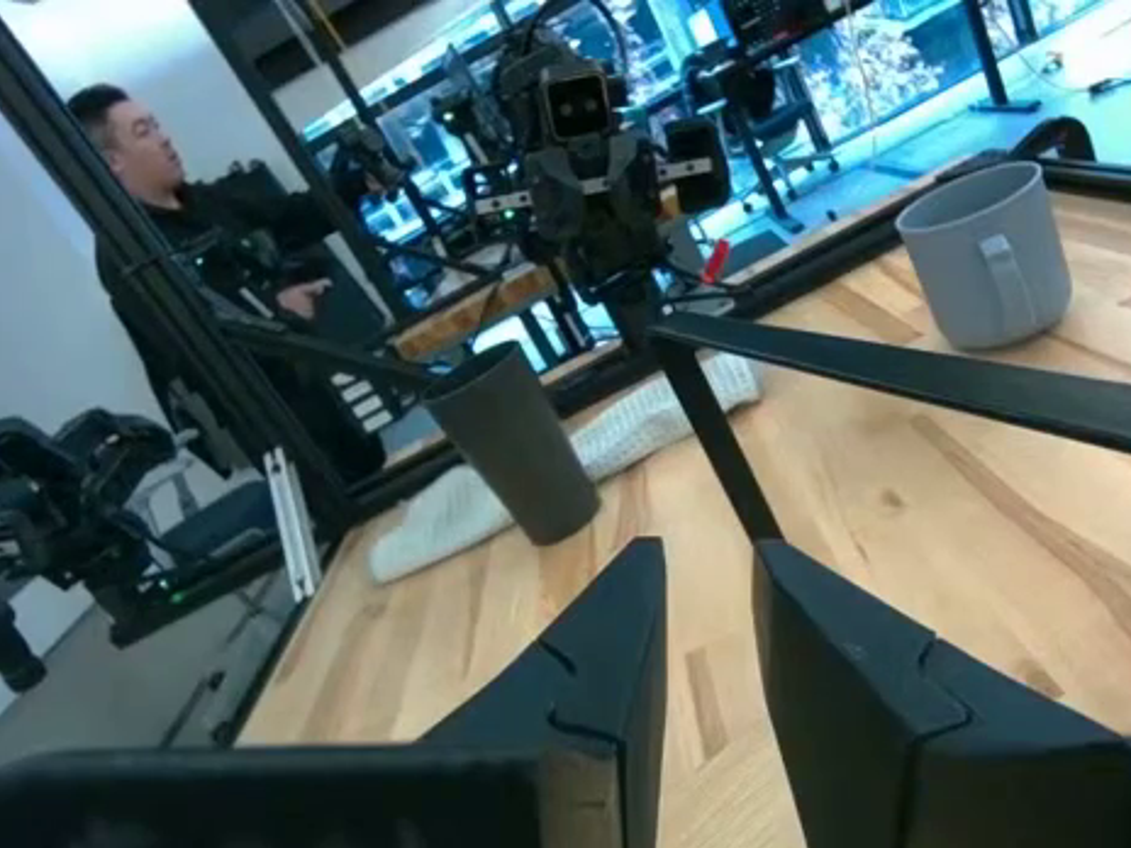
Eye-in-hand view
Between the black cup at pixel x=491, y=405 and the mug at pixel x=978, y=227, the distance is 30.7cm.
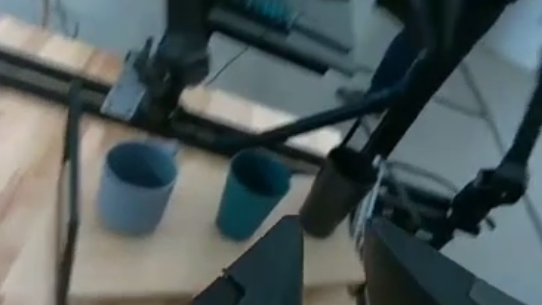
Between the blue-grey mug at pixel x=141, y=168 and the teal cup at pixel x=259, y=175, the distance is 15.1cm.
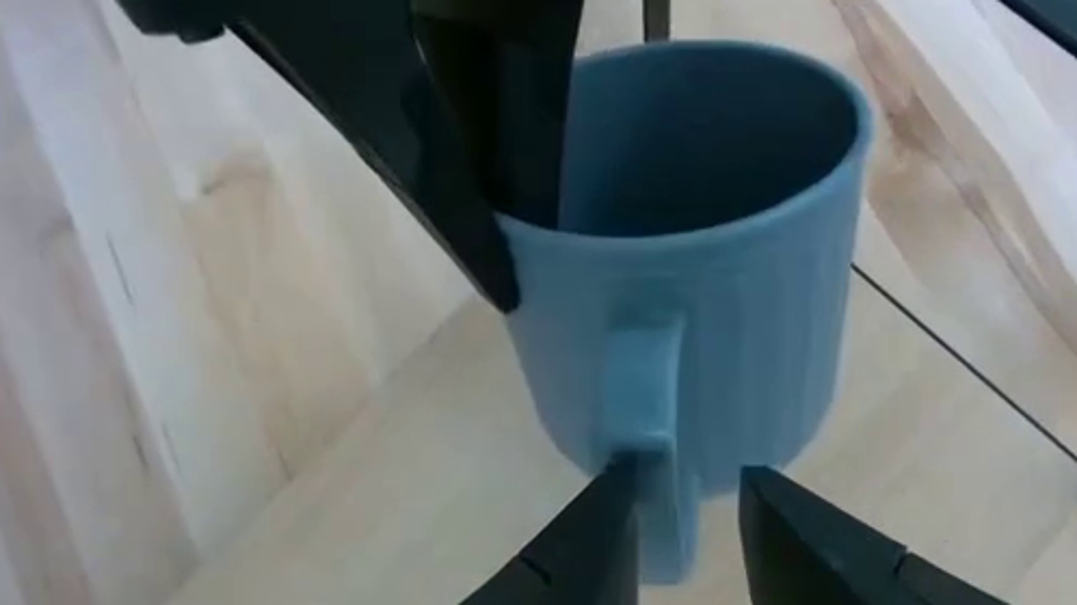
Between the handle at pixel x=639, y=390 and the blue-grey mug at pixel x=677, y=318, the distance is 2.0cm.
